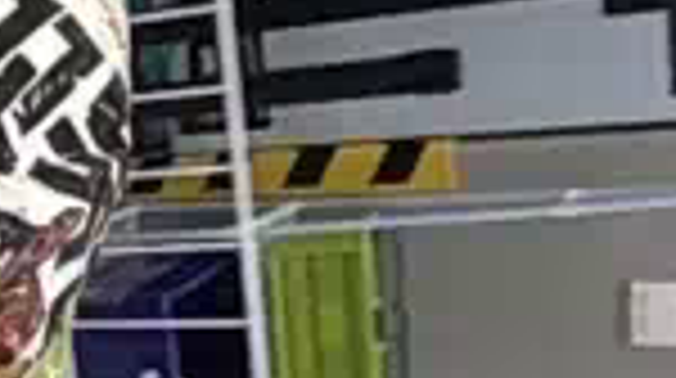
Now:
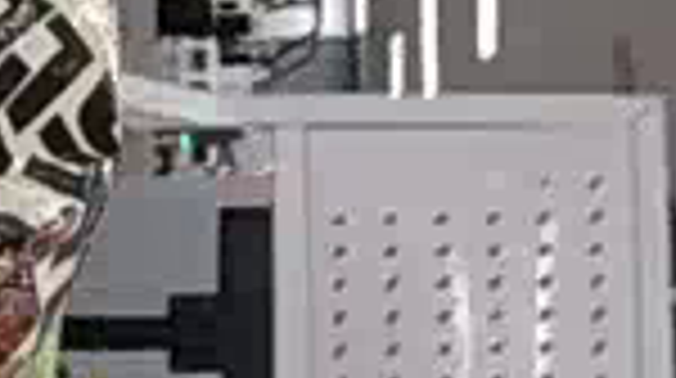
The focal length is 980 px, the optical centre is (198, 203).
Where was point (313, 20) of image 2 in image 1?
out of view
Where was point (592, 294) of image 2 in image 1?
out of view
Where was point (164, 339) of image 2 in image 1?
out of view
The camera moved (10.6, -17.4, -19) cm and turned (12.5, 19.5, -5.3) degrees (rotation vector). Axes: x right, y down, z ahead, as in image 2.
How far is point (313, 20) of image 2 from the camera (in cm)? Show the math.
Match in image 1: out of view, so can't triangulate
Depth by eye ≈ 897.0 cm
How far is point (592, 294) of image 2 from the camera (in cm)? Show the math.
Match in image 1: out of view, so can't triangulate
Depth by eye ≈ 47.9 cm
